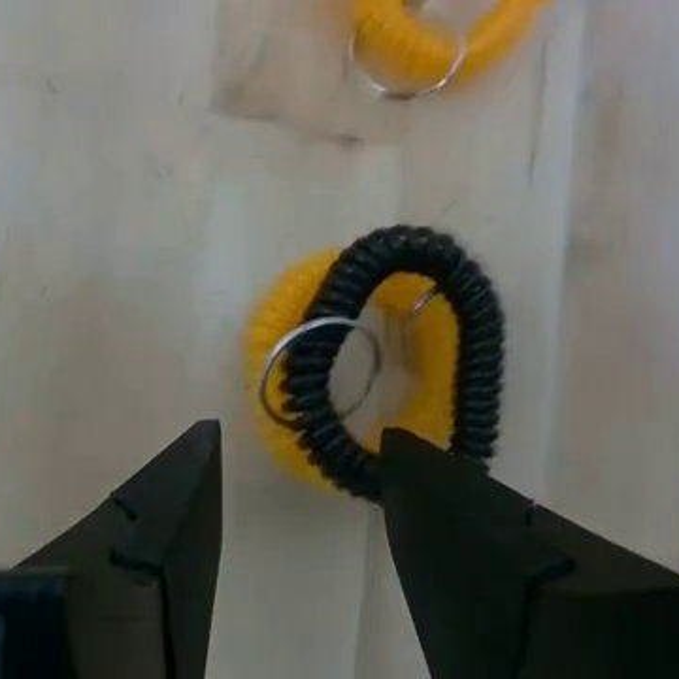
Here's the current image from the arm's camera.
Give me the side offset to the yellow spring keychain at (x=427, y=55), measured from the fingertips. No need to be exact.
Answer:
27mm to the right
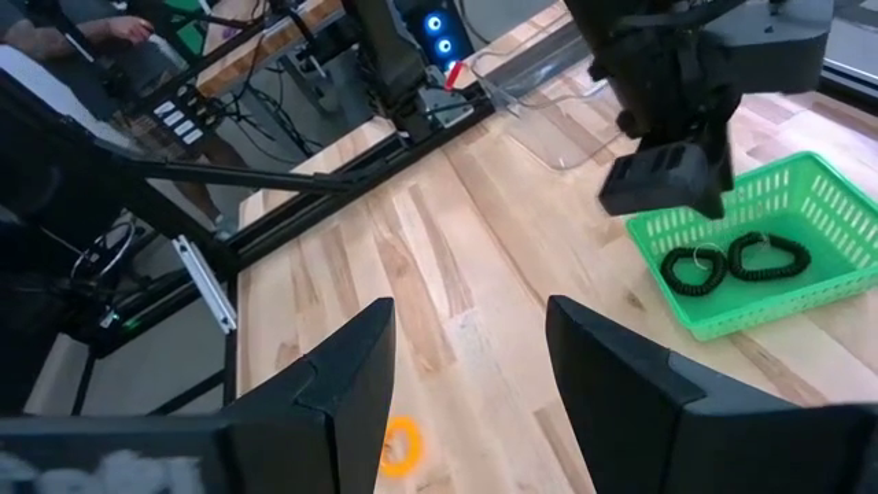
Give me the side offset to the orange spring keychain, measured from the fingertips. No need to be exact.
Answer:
50mm to the left
